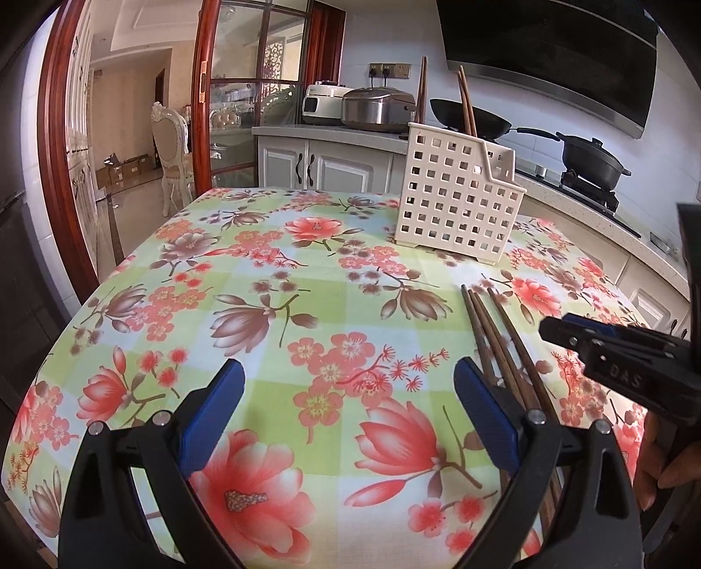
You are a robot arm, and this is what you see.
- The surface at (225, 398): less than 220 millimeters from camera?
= Yep
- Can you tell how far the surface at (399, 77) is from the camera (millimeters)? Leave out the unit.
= 1078
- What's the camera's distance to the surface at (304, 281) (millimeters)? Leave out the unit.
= 250
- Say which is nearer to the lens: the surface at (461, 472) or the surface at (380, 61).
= surface at (461, 472)
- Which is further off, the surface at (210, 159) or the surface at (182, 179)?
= surface at (182, 179)
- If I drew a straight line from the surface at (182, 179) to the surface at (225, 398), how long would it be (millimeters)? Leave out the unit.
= 2397
